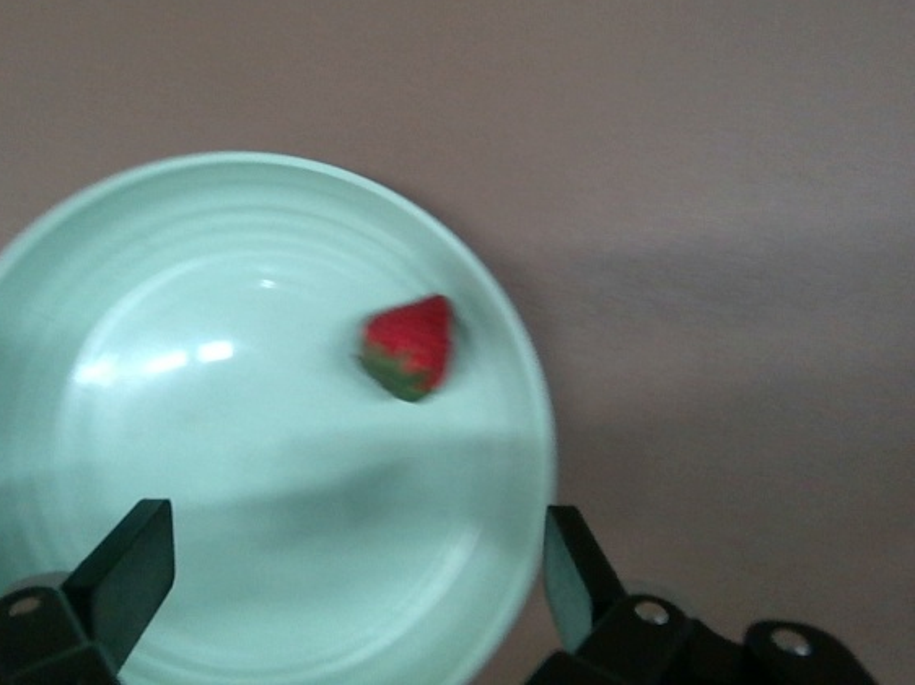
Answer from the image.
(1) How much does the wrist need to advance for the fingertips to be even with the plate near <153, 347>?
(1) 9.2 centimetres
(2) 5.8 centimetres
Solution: 2
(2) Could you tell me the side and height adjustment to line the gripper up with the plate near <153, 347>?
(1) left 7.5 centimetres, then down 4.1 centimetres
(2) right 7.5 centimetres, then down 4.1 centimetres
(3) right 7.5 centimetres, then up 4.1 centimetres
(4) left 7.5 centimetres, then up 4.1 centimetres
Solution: 4
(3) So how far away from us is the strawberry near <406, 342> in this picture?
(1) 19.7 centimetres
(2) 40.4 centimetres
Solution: 1
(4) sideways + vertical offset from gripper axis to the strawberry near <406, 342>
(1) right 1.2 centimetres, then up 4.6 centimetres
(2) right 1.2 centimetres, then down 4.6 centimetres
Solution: 1
